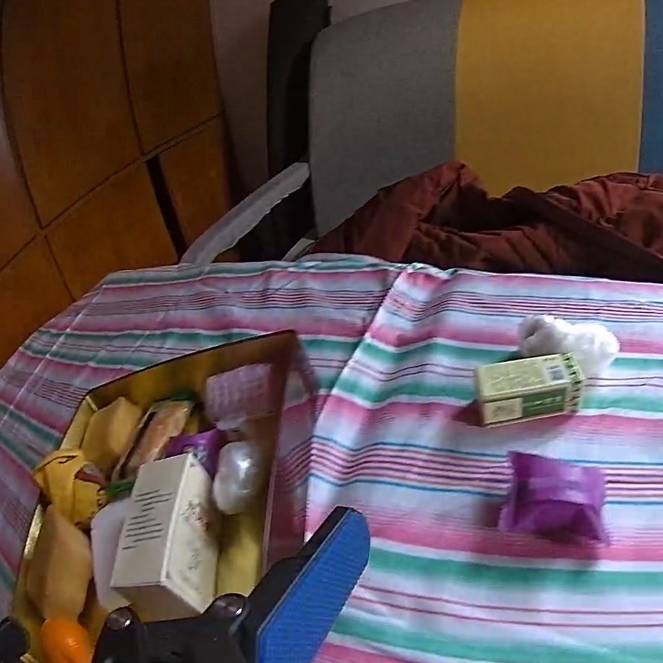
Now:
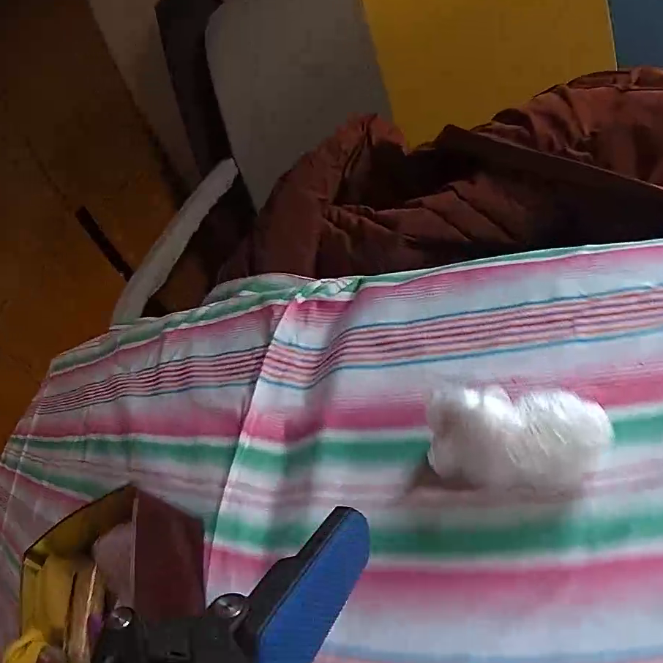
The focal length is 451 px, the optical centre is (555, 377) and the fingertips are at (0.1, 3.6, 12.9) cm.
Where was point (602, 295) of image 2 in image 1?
[615, 301]
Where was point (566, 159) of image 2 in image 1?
[599, 226]
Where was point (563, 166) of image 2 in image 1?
[596, 231]
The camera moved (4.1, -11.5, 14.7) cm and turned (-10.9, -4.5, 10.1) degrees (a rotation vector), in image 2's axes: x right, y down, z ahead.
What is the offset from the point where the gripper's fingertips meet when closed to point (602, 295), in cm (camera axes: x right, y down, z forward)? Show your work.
In image 1: (615, 301)
Lens distortion: small
Corrected for the turn = (615, 301) rotated by (10.9, 4.5, -10.1) degrees = (633, 194)
Shift in y = 194 − 295 = -101 px
Pixels from centre = 194 − 377 = -183 px
Depth = (focal length × move down − pixels from centre × move ahead) ÷ shift = (451 × (-11.5) − (-183) × 14.7) ÷ (-101) = (-5186.5 − (-2690.1)) ÷ (-101) = -2496.4 ÷ (-101) = 24.7 cm
Right of the camera = (x − centre x) × depth ÷ focal length = (602 − 555) × 24.7 ÷ 451 = 2.6 cm
Down from the camera = (y − centre y) × depth ÷ focal length = (295 − 377) × 24.7 ÷ 451 = -4.5 cm
Offset = (right, down, depth) − fingertips = (2.6, -4.5, 24.7) − (0.1, 3.6, 12.9) = (2.5, -8.1, 11.8) cm
Between the fingers? no
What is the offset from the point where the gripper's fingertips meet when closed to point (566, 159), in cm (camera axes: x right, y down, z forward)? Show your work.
In image 1: (599, 226)
Lens distortion: too large to triangulate
Depth by eye ≈ 30.8 cm
Right of the camera ≈ 0.9 cm
Down from the camera ≈ -16.3 cm
Offset = (right, down, depth) − fingertips = (0.9, -16.3, 30.8) − (0.1, 3.6, 12.9) = (0.8, -19.9, 17.9) cm
Between the fingers? no
